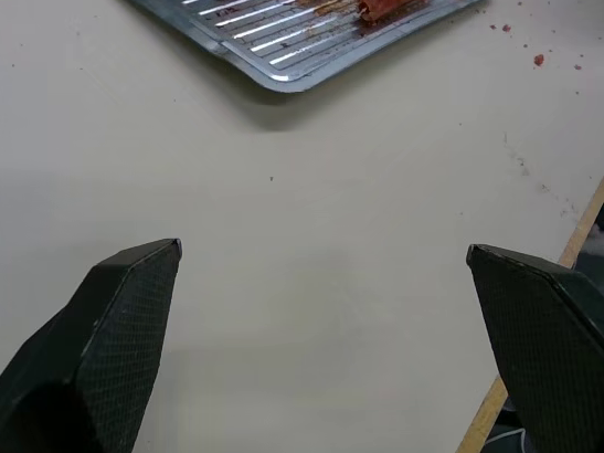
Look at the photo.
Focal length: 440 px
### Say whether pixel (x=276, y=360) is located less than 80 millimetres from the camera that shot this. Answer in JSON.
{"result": false}

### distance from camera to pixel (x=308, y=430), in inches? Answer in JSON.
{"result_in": 4.7}

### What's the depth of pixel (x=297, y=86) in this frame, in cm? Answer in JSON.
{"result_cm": 18.6}

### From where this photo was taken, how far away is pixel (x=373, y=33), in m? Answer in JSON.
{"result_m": 0.233}

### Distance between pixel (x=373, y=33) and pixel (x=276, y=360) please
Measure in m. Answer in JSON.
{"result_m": 0.183}

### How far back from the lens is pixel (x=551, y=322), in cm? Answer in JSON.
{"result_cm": 7.1}

